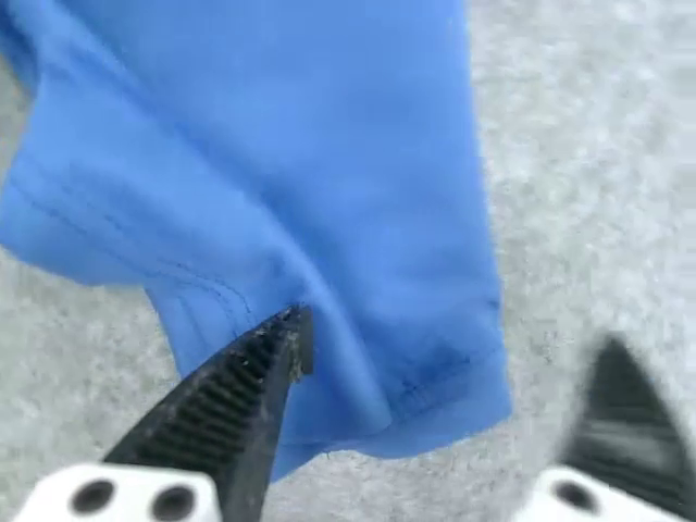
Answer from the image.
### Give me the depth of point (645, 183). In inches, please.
7.2 in.

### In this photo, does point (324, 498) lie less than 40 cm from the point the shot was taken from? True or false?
True.

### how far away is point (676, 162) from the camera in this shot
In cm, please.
18.1 cm.

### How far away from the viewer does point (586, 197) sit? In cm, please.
18.0 cm.

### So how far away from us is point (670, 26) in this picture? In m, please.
0.163 m.

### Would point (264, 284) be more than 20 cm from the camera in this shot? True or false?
False.

